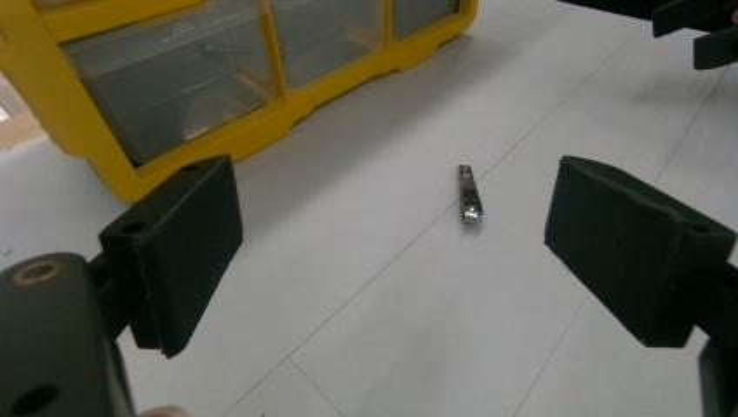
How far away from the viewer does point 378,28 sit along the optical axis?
33.8 cm

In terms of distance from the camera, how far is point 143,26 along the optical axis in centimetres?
19.9

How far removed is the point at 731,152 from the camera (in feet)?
0.928

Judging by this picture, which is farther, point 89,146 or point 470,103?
point 470,103

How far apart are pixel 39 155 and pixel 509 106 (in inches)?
15.19

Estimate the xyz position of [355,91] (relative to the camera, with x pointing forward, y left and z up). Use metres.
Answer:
(0.349, 0.012, 0.109)

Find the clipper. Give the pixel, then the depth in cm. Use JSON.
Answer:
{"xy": [469, 193], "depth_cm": 24.3}

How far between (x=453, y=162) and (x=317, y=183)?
0.329ft

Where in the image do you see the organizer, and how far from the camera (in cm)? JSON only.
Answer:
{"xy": [174, 79], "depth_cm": 22.9}

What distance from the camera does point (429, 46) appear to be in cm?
38.3

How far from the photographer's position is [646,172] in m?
0.269

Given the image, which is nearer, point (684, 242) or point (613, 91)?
point (684, 242)

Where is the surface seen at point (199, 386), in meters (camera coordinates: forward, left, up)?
(0.172, 0.078, -0.082)

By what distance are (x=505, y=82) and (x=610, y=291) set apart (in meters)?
0.319

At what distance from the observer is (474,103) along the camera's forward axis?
33.3 cm

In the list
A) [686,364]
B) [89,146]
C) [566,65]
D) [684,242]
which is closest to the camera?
[684,242]

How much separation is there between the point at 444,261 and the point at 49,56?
22.2 centimetres

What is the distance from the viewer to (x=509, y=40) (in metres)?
0.423

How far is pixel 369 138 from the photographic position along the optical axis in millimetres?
301
